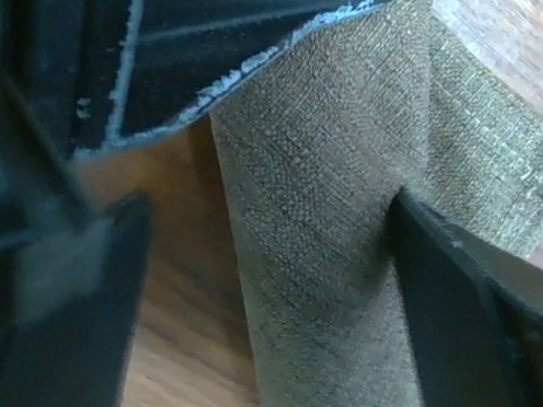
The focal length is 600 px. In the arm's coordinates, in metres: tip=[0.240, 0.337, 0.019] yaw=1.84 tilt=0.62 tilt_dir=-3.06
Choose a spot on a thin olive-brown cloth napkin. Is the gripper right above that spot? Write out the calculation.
Thin olive-brown cloth napkin: at (377, 106)
Going straight down, the gripper lands at: (266, 205)
Error right in the image ≈ 0.026 m
Error up in the image ≈ 0.026 m
Image right, in the arm's axes = (cos(yaw), sin(yaw)) = (cos(1.84), sin(1.84)) = (-0.266, 0.964)
Image up, in the arm's axes = (-sin(yaw), cos(yaw)) = (-0.964, -0.266)
Move = error right × image right + error up × image up = 0.026 × (-0.266, 0.964) + 0.026 × (-0.964, -0.266) = (-0.032, 0.018) m
New position = tip + move = (0.240, 0.337) + (-0.032, 0.018) = (0.208, 0.355) m
Distance to move = √((-0.032)² + 0.018²) = 0.037 m
Lined up (within 0.02 m)? 0.037 ≥ 0.02, so no
